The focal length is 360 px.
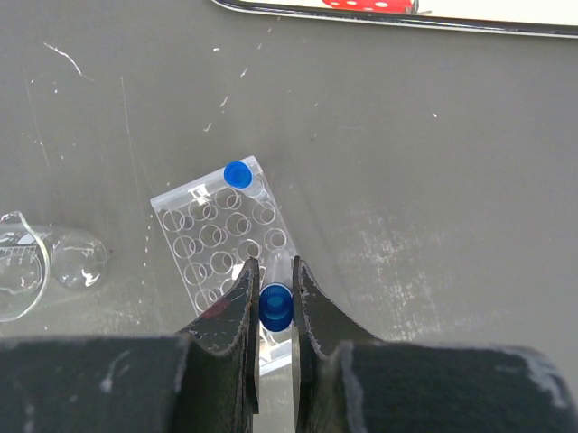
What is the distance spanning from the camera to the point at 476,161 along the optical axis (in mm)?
258

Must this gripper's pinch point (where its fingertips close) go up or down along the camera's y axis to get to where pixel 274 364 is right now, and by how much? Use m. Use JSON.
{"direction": "down", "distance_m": 0.084}

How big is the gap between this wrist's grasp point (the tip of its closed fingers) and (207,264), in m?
0.129

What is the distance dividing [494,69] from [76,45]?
32.2 cm

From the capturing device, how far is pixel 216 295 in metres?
0.262

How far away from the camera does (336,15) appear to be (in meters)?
0.257

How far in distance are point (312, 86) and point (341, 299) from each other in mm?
160

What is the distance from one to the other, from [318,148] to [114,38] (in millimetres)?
183

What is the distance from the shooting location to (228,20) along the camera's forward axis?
0.890 ft

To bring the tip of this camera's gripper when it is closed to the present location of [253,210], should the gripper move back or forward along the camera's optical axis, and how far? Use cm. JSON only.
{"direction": "forward", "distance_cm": 11.5}

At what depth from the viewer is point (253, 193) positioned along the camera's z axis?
0.264 m

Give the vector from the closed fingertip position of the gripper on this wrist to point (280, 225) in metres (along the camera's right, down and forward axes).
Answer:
(-0.003, -0.015, 0.114)

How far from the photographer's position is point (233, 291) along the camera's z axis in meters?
0.106

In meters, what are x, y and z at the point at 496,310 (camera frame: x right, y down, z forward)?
(0.150, 0.066, 0.253)

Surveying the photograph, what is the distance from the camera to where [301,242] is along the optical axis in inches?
10.30

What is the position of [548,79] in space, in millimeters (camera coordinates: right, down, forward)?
(192, -103, 258)

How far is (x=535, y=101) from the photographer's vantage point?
0.258m

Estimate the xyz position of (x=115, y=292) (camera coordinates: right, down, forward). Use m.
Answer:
(-0.132, 0.055, 0.266)

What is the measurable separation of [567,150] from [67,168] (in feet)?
1.235

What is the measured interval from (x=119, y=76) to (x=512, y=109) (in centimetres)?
29.9

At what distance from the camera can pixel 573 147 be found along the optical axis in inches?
10.06
